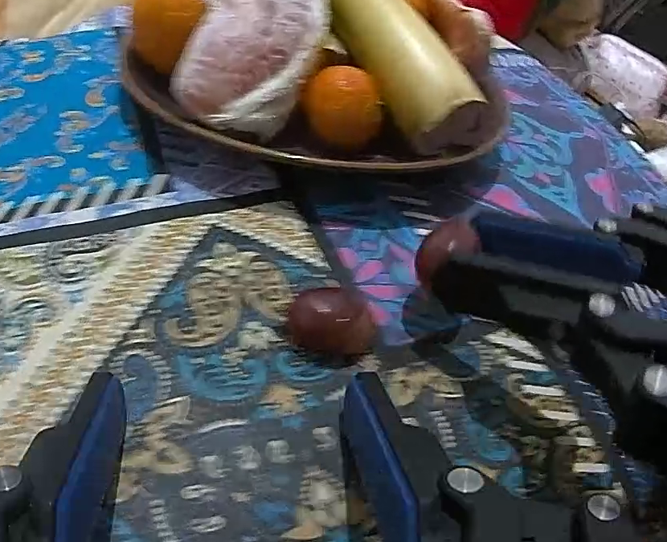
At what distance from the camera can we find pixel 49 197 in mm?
158

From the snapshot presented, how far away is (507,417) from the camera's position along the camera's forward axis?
138 mm

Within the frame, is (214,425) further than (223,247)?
No

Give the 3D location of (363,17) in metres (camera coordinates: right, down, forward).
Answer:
(0.016, -0.105, 0.187)

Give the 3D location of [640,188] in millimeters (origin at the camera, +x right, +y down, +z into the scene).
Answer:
(196, -48, 263)

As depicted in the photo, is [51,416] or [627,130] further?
[627,130]

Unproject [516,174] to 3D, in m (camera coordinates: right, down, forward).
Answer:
(0.092, -0.046, 0.230)

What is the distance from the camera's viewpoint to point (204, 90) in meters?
0.163

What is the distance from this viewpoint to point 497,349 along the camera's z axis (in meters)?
0.155

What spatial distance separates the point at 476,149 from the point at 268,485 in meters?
0.147

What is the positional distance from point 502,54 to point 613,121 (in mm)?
458

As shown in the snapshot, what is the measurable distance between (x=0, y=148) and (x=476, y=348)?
0.201 meters

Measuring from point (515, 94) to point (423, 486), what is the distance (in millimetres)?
288

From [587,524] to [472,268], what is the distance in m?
0.075

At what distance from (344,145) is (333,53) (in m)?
0.043

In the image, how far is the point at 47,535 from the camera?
60mm

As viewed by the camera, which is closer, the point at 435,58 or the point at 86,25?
the point at 435,58

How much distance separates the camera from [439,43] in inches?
7.25

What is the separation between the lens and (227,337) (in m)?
0.138

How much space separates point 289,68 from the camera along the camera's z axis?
0.563ft

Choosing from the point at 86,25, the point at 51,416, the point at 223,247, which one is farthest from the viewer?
the point at 86,25

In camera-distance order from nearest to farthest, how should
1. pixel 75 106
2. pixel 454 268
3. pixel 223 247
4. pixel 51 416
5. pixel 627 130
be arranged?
pixel 51 416
pixel 454 268
pixel 223 247
pixel 75 106
pixel 627 130

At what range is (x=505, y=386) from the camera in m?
0.145
